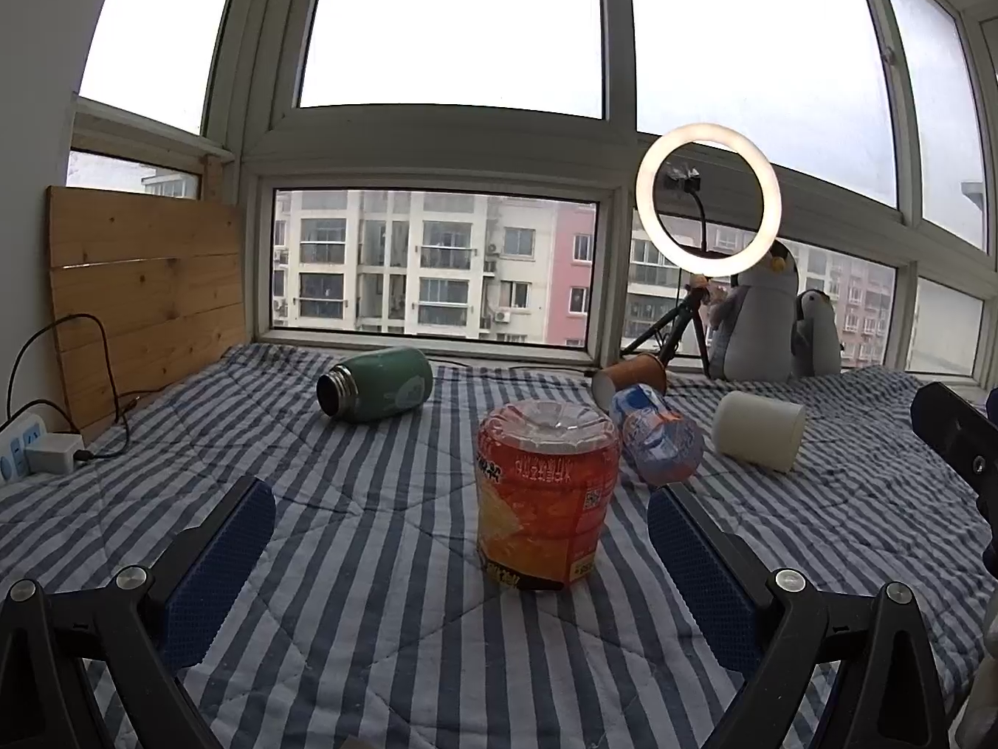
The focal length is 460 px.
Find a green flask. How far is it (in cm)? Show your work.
Location: (379, 390)
Endpoints: (318, 404), (432, 369)
Apparent size = √((432 − 318)² + (404 − 369)²) = 119 px
True size ≈ 13.7 cm
Distance from the camera = focal length × true size / apparent size = 460 × 13.7 / 119 = 53.0 cm
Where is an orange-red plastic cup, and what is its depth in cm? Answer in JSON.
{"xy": [543, 497], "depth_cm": 22.9}
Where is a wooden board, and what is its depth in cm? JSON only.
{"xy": [147, 301], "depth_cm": 51.9}
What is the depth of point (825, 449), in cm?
42.7
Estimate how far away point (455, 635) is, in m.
0.205
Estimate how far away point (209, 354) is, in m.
0.687
